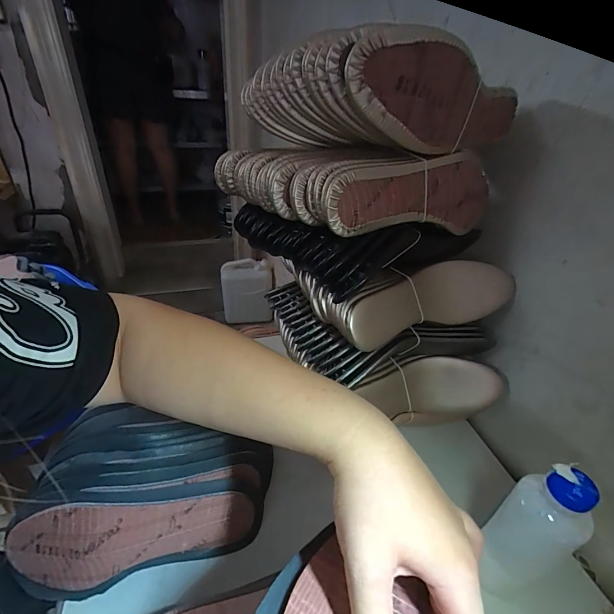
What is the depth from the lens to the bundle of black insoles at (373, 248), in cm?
41.8
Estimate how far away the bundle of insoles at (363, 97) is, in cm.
33.8
